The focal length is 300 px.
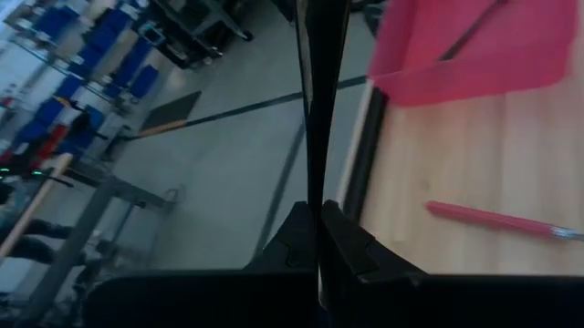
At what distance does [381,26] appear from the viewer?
37.6 centimetres

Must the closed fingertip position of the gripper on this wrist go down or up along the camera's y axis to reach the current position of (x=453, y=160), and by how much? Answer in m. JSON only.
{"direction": "up", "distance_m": 0.025}

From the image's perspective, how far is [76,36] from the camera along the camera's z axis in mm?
4407

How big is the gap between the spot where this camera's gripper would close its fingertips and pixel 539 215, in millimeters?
226

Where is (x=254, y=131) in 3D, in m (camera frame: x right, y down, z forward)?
(-0.303, -0.267, 2.253)

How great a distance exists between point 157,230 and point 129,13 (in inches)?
102.98

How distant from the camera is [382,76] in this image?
340mm

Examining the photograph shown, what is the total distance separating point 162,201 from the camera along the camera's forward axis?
8.075ft

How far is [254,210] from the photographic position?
5.875 feet

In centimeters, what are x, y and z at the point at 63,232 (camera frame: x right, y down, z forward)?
(-170.0, 48.8, 215.3)

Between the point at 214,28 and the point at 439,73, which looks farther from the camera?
the point at 214,28

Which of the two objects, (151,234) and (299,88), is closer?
(299,88)

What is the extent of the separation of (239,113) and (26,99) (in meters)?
3.522

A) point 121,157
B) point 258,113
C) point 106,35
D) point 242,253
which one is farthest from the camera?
point 106,35

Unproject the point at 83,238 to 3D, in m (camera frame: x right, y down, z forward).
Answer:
(-1.428, 0.486, 1.983)

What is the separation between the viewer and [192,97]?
3.482 metres

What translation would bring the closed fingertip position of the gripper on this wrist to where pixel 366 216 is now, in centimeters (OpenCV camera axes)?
(7.1, 3.7, 22.3)

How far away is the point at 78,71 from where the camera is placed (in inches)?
173.96

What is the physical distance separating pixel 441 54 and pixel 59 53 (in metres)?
5.540

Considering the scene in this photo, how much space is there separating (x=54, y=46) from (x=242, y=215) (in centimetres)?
447.5

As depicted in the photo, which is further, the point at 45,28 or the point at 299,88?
the point at 45,28

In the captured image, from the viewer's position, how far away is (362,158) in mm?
358

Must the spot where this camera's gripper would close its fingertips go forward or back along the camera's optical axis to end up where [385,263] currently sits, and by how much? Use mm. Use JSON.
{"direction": "back", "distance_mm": 46}

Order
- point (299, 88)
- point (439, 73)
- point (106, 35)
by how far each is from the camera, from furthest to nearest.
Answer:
point (106, 35) > point (299, 88) > point (439, 73)

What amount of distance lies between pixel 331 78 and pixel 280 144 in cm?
189.6

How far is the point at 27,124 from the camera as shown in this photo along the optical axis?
398.6 cm

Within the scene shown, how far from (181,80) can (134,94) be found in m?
1.276
